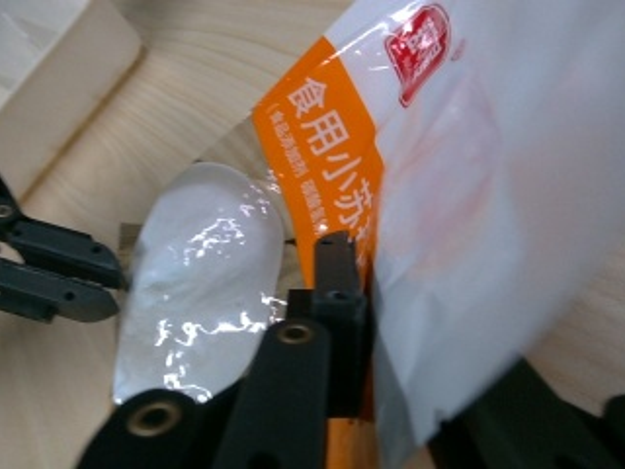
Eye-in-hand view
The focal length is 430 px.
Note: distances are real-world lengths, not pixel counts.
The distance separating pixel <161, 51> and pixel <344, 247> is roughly 289 mm.
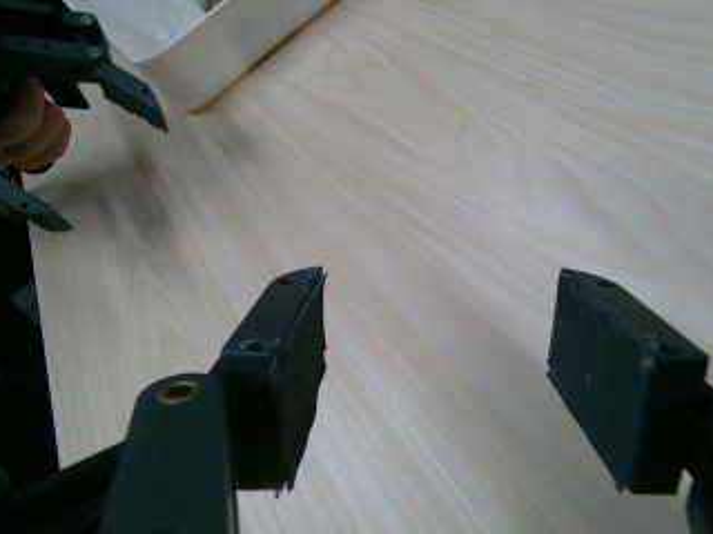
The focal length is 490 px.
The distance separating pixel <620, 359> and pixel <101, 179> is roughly 397 mm.
